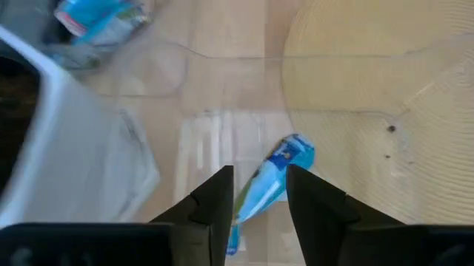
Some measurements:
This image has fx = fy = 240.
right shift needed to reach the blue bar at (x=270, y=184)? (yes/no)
yes

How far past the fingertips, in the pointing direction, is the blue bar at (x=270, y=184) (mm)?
83 millimetres or so.

